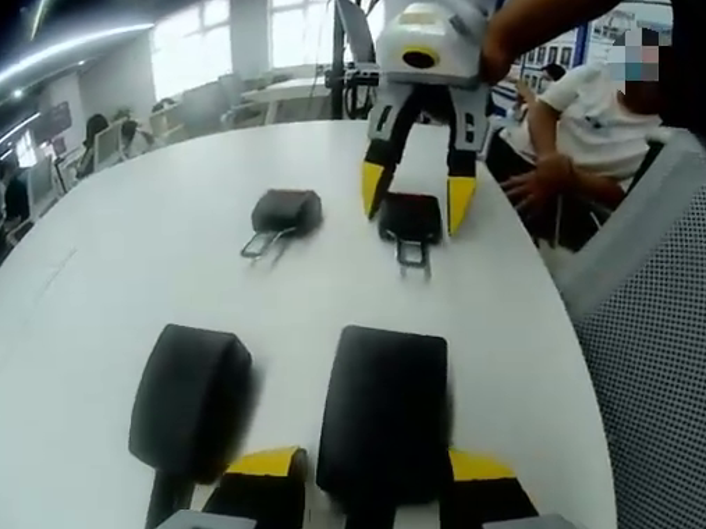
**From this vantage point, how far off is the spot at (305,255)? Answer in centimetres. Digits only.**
22.1

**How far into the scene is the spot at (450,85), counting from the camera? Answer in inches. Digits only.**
8.1

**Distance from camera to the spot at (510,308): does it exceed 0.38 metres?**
Nope.

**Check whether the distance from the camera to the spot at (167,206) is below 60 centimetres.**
Yep.

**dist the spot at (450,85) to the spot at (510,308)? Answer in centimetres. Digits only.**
18.5

